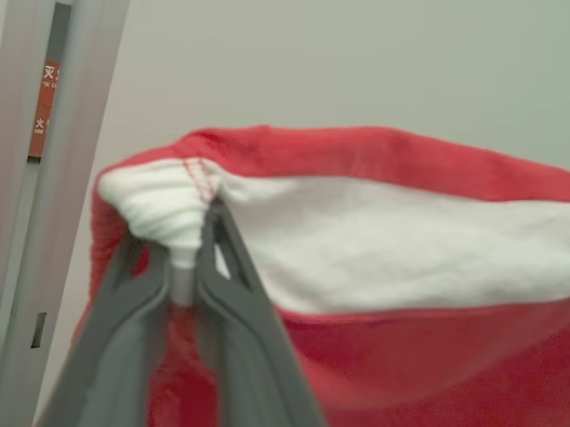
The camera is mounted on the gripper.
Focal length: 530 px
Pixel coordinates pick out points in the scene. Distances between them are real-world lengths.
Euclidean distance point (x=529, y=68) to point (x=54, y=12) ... 62 cm
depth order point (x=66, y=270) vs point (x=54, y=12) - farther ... point (x=66, y=270)
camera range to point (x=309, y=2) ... 48 cm
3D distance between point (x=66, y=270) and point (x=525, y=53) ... 62 cm
